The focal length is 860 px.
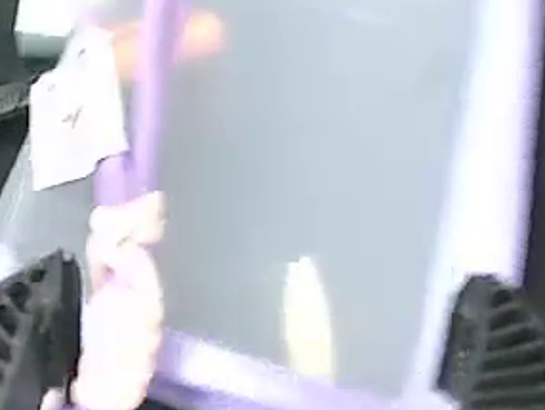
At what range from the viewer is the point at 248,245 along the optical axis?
239mm

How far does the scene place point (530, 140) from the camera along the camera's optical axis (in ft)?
0.855

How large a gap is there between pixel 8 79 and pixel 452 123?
132 millimetres

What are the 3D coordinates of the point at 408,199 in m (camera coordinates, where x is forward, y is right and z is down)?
(0.255, 0.038, -0.002)

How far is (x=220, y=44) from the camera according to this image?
0.851ft

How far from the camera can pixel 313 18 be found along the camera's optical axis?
0.271m

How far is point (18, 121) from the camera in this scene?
0.242 m

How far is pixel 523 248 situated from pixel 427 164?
0.034 meters

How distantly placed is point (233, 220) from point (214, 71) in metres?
0.047

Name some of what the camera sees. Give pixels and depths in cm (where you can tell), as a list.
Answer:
- pencil (309, 334): 23.4 cm
- purple strap (119, 277)

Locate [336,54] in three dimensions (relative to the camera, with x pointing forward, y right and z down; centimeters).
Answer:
(26.8, 1.9, -4.6)

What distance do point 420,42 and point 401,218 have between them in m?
0.059

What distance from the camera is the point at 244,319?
0.762 ft

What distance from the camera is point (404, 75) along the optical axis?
27.0 centimetres

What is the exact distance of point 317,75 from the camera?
0.865 ft
